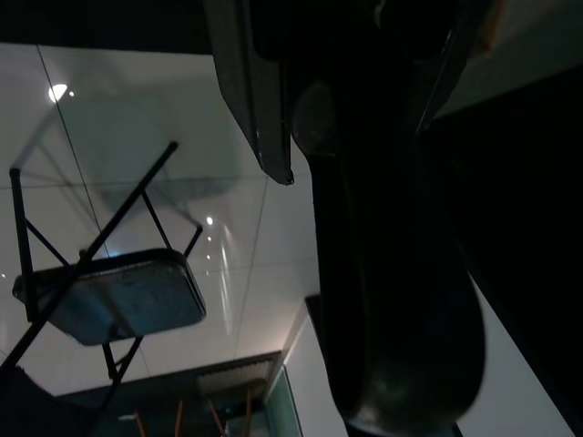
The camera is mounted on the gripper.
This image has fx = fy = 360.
**Question:** For this image, is the camera closer to the spot at 114,198 or not, when compared with the spot at 97,106?
**Answer:** No.

**Question:** For this image, is the camera closer to the spot at 147,332 or not, when compared with the spot at 317,146?
**Answer:** No.

**Question:** For this image, is the camera closer to the spot at 223,167 or not, when compared with the spot at 260,236?
**Answer:** Yes.

**Question:** Along the viewing direction, how far away is the spot at 272,148?
**Answer:** 7.9cm.

**Question:** Tell me how far it is between the spot at 272,148 and the spot at 147,332.
**Answer:** 90.9cm.

